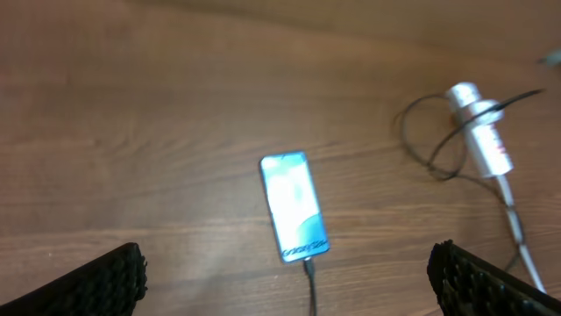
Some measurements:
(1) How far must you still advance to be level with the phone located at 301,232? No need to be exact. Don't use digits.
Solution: Twenty-five centimetres.
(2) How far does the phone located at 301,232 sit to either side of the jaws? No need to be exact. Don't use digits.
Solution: Right three centimetres.
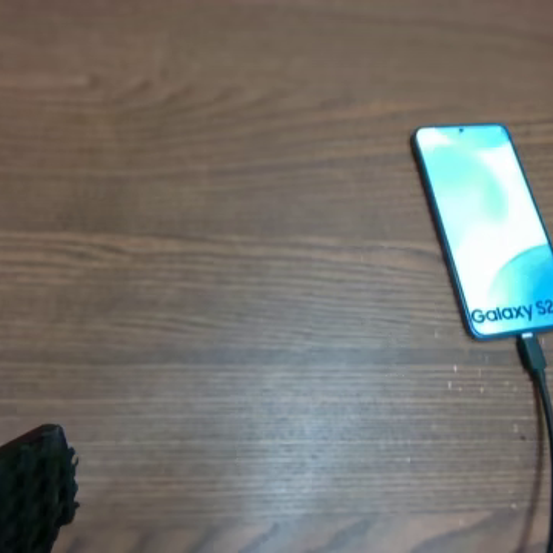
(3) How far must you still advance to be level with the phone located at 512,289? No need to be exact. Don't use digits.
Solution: Twenty-one centimetres.
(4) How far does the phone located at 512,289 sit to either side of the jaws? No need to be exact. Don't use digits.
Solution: Right thirteen centimetres.
